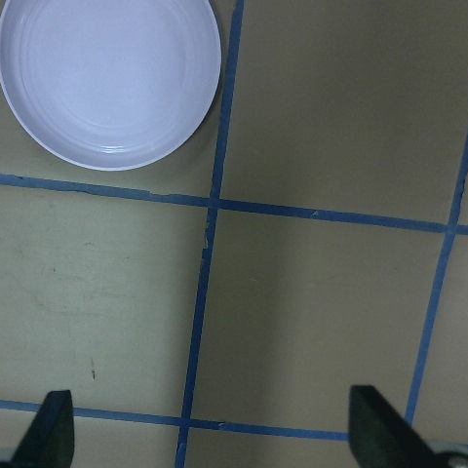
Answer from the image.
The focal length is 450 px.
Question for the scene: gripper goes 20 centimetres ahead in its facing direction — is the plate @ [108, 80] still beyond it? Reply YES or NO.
YES

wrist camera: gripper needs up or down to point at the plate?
Up, in the camera frame.

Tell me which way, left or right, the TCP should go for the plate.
The answer is left.

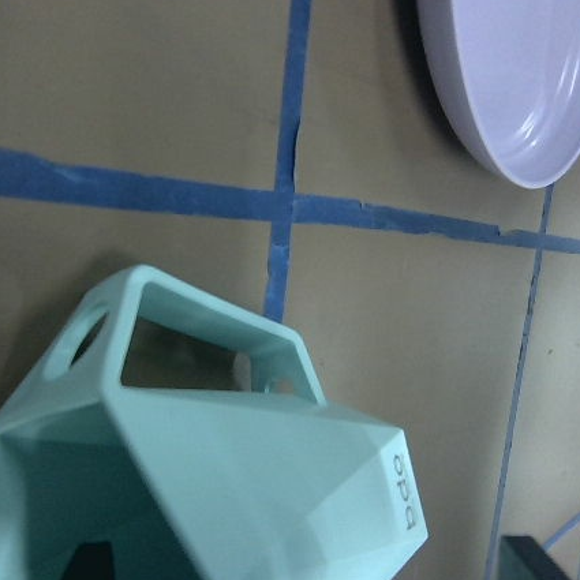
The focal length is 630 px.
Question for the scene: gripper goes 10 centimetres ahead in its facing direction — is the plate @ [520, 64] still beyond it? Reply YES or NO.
YES

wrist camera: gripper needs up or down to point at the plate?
Up, in the camera frame.

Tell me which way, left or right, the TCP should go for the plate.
The answer is right.

